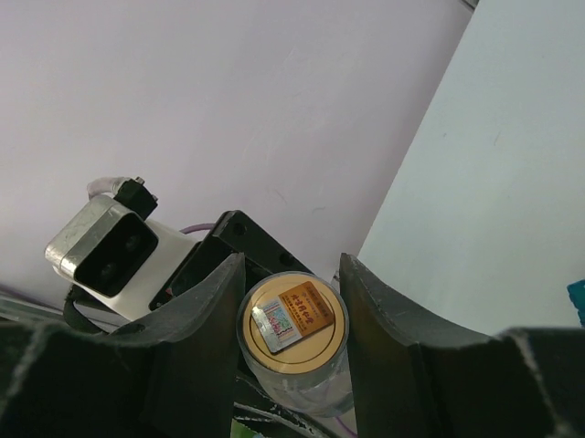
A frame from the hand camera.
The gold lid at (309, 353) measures 3cm across.
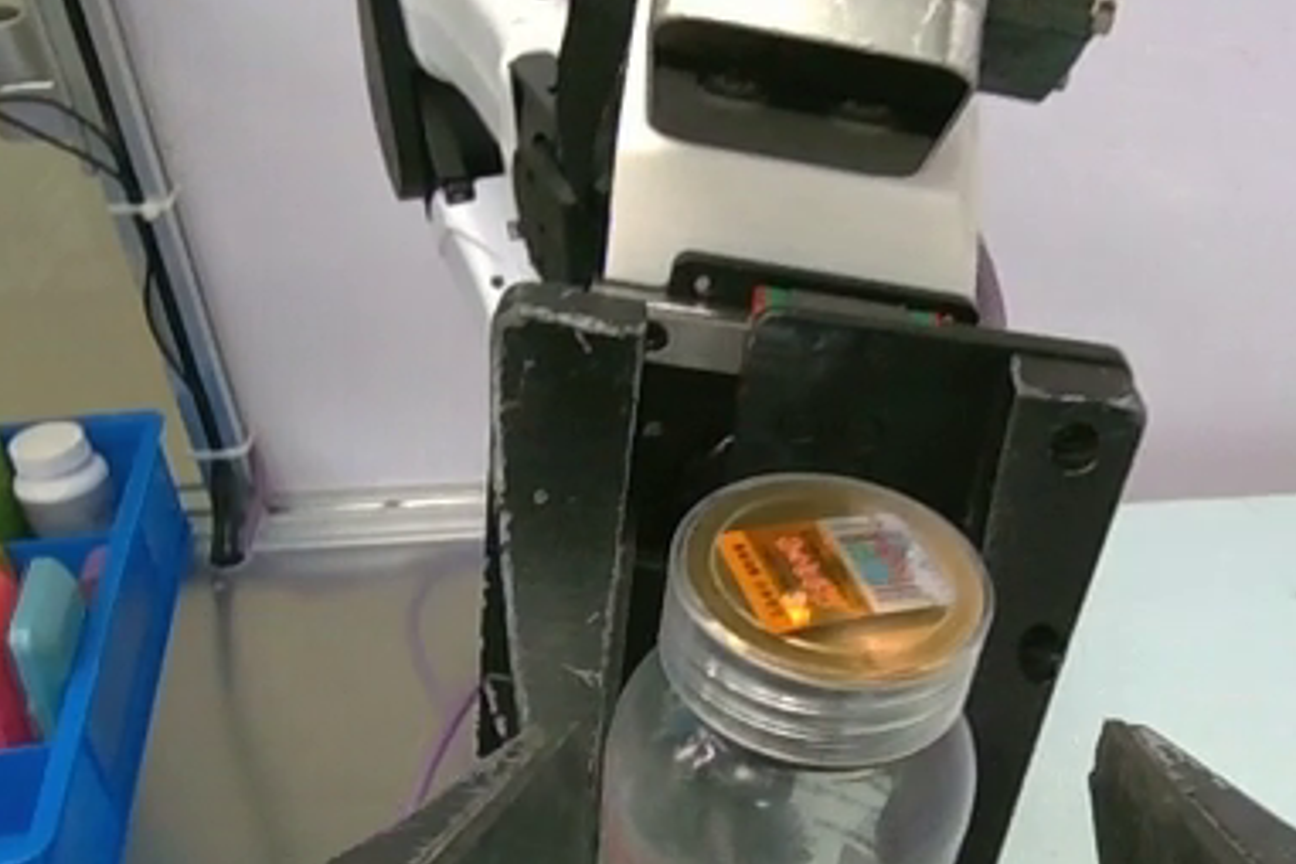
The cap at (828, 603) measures 4cm across.
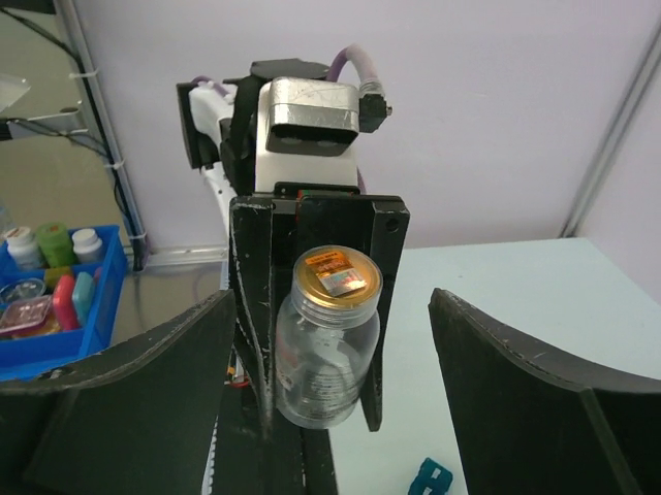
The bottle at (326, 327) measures 5cm across.
